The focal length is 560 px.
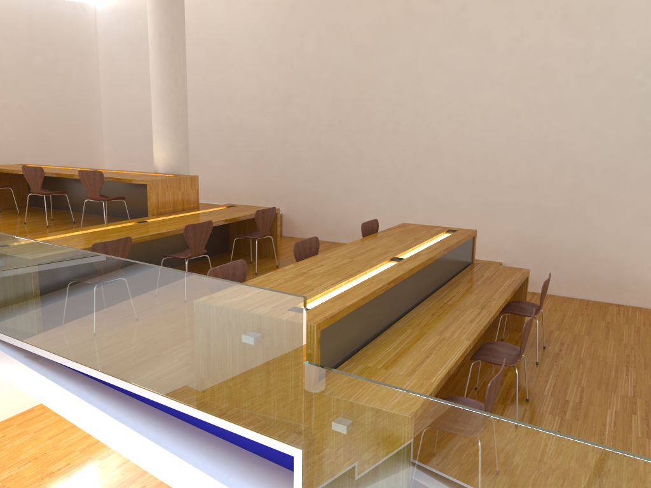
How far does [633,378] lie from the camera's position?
4358 millimetres

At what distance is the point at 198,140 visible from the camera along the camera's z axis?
8.73 meters

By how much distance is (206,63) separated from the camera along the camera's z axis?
8.41 m

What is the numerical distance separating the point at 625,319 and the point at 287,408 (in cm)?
441

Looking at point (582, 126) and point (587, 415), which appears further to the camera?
point (582, 126)

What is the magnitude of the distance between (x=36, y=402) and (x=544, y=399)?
324 inches

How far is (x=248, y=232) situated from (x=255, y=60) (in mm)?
2681

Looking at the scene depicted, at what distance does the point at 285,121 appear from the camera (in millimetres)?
7927

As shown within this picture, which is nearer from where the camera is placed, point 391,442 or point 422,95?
point 391,442

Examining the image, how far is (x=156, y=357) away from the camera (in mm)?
3242

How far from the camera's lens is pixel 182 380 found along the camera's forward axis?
10.3 feet

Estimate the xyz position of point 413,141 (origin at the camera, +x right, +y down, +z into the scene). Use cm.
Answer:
(111, -129, 709)

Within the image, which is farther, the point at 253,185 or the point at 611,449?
the point at 253,185

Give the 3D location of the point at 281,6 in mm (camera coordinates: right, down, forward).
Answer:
(-591, -3232, 7653)

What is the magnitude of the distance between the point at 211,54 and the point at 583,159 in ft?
17.5

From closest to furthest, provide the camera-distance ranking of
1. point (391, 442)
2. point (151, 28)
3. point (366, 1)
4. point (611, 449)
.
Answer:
point (611, 449), point (391, 442), point (151, 28), point (366, 1)

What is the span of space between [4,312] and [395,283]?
2.85m

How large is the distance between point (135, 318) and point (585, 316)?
4563 mm

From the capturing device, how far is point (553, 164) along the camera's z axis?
20.9ft

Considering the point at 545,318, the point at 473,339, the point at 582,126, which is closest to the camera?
the point at 473,339

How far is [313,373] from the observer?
2.63 meters

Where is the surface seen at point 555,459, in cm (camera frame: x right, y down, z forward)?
(85, 79, 207)

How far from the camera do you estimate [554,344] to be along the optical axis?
5.04m
